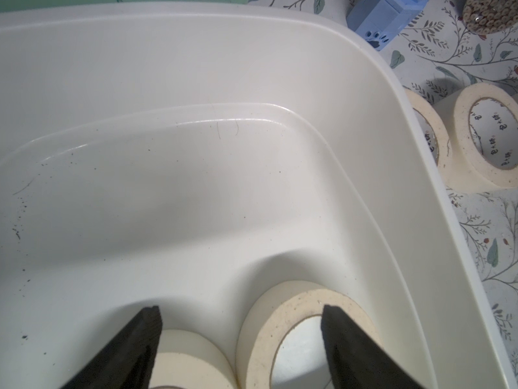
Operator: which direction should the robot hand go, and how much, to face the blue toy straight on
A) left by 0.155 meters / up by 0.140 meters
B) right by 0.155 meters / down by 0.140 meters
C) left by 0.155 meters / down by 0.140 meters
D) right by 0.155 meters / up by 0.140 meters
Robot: D
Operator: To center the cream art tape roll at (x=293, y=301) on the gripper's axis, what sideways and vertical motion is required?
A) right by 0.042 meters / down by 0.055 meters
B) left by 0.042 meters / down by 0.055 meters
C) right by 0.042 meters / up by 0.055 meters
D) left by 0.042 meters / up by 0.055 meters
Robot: A
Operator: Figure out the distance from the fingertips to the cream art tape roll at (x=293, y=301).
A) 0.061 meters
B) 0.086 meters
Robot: B
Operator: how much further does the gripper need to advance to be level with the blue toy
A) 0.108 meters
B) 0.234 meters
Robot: B
